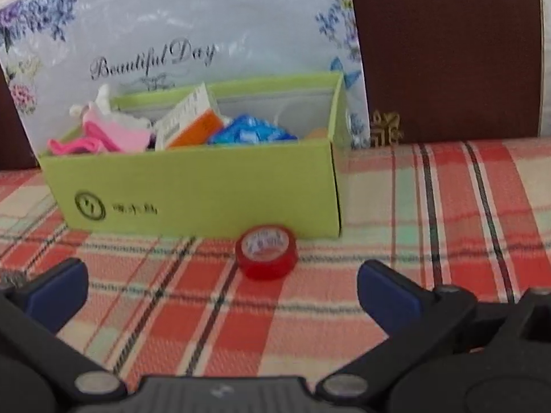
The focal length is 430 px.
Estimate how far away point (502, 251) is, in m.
0.259
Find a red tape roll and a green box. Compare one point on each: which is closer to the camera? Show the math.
Red tape roll: at (266, 250), depth: about 30.9 cm
Green box: at (196, 188), depth: about 34.0 cm
Depths: 30.9 < 34.0
Closer: red tape roll
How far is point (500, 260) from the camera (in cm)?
25.1
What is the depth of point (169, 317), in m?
0.288
